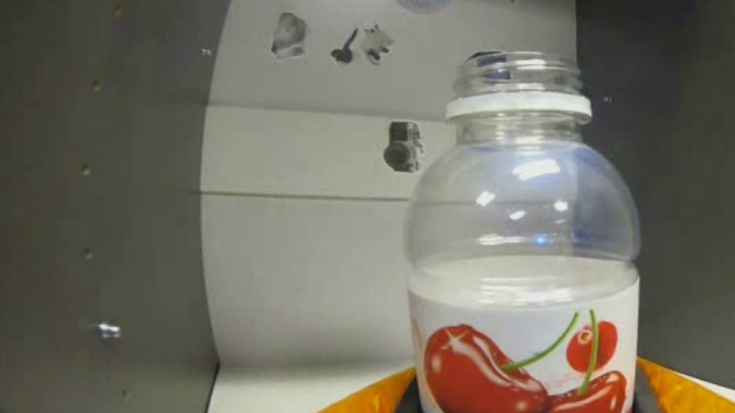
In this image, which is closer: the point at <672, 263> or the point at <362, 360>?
point at <672, 263>
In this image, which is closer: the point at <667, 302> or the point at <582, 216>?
point at <582, 216>
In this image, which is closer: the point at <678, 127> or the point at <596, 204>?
point at <596, 204>
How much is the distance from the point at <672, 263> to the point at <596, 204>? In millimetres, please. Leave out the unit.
266
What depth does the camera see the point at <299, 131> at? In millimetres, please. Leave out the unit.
366
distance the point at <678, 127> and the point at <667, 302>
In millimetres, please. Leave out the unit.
167
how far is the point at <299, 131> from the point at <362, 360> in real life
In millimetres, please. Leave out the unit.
232
